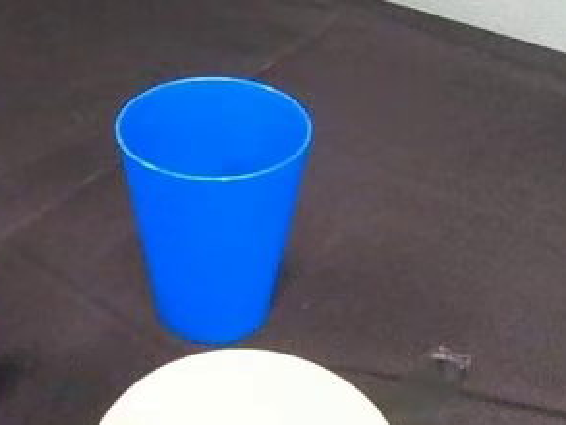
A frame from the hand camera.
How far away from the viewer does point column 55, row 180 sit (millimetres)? It's roughly 360 mm from the lens.
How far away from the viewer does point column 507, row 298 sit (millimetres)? It's roughly 315 mm from the lens.
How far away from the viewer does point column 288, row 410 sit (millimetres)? It's roughly 169 mm from the lens.
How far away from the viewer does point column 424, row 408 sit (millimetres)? It's roughly 266 mm from the lens.
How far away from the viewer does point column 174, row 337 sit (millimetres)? It's roughly 284 mm from the lens.
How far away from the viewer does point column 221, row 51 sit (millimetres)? It's roughly 479 mm from the lens.
